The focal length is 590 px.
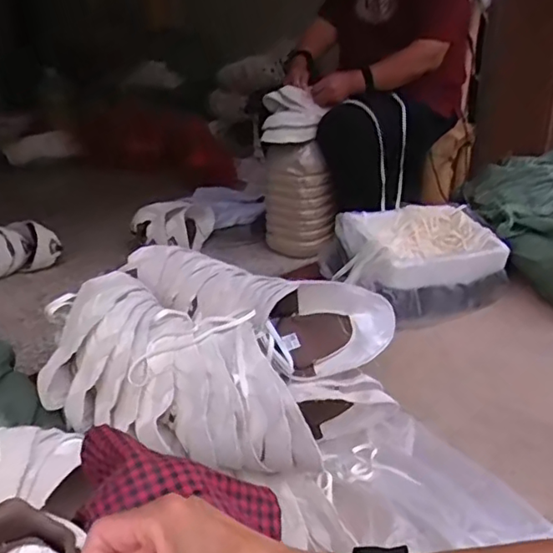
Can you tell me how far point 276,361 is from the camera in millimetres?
940

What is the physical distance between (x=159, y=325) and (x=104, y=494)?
0.44m

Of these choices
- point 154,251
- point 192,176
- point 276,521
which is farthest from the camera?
point 192,176

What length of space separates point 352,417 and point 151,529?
73.2 cm

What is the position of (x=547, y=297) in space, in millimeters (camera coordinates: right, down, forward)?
(645, 51, 1395)

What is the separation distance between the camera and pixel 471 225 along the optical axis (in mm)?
1423

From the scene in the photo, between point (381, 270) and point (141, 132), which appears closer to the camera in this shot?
point (381, 270)

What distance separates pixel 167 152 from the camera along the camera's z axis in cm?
215.7

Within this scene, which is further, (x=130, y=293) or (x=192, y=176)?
(x=192, y=176)

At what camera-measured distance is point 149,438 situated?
2.532 ft

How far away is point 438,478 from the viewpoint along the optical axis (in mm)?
938

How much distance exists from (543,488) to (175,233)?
102.7cm

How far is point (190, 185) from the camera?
2.15m

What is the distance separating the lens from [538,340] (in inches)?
51.67

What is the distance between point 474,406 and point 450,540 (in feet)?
1.15

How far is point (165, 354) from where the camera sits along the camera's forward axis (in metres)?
0.81

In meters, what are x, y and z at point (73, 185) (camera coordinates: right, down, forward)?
(-0.825, -0.369, 2.389)

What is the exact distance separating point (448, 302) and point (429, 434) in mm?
399

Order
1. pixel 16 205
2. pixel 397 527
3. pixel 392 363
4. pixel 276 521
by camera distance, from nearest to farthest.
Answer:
pixel 276 521 < pixel 397 527 < pixel 392 363 < pixel 16 205

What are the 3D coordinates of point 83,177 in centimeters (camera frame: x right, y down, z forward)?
(-77.5, -39.8, 236.0)

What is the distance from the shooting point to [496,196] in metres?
1.50

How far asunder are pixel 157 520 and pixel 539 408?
1030 millimetres

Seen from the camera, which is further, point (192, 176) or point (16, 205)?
point (16, 205)
